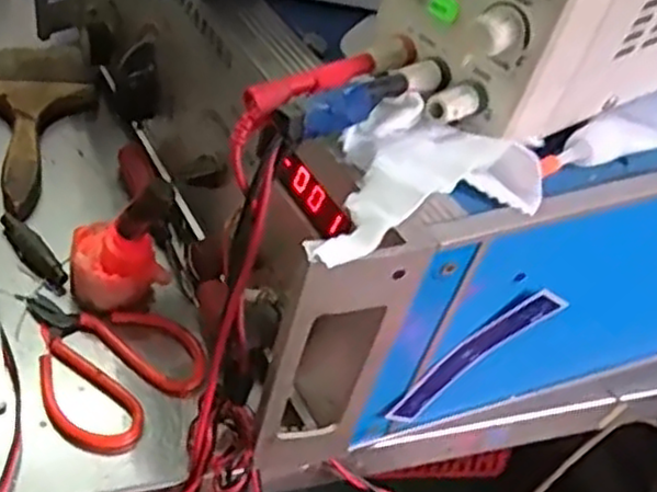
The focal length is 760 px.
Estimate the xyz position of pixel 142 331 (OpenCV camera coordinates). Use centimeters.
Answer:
(-10.8, 4.9, 42.6)

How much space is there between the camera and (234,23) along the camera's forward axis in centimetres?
42.2

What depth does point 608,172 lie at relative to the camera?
34.4cm

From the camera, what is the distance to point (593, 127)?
345 millimetres

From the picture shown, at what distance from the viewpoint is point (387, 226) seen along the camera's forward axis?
0.277m

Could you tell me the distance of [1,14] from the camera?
0.689m

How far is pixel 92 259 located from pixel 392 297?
0.193 m

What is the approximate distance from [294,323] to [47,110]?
1.108 feet

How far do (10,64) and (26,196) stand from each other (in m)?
0.168

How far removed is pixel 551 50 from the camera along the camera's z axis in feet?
0.977

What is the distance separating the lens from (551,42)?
0.969ft

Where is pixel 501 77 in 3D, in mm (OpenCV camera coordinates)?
(59, -62, 314)

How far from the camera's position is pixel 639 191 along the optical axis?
0.334 m

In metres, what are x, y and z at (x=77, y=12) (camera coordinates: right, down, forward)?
(-0.207, -0.194, 0.600)

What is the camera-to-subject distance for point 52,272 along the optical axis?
42.8 cm
